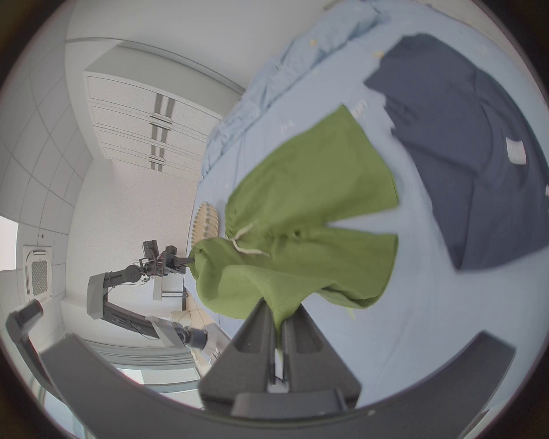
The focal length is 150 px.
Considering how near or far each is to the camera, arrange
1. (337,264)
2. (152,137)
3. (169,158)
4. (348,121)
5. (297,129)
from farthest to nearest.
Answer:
(169,158)
(152,137)
(297,129)
(348,121)
(337,264)

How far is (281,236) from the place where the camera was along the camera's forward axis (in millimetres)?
310

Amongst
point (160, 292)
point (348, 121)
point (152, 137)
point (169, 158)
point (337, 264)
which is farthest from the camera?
point (160, 292)

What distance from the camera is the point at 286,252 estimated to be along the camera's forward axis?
0.943 ft

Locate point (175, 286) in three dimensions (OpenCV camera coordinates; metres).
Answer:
(-2.222, 1.521, 2.828)

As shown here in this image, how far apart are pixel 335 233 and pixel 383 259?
0.084 meters

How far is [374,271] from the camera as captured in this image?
16.5cm

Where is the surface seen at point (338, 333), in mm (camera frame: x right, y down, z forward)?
(103, 180, 189)

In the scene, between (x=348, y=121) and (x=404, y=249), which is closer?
(x=404, y=249)

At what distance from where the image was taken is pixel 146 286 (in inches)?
93.15

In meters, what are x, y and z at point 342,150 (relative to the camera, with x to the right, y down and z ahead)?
(0.125, -0.124, 0.237)

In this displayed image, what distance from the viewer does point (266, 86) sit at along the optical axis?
503 mm

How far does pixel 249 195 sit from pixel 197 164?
1871 millimetres

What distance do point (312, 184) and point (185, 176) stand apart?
252.8cm

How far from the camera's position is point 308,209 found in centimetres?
25.6

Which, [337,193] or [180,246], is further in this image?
[180,246]

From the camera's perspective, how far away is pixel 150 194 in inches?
90.55

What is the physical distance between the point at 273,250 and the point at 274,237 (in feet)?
0.094

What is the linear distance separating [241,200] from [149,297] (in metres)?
3.625

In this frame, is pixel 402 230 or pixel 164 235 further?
pixel 164 235

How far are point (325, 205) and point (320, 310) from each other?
0.581 feet

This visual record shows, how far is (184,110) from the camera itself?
1.020m

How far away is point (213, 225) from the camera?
1.976ft
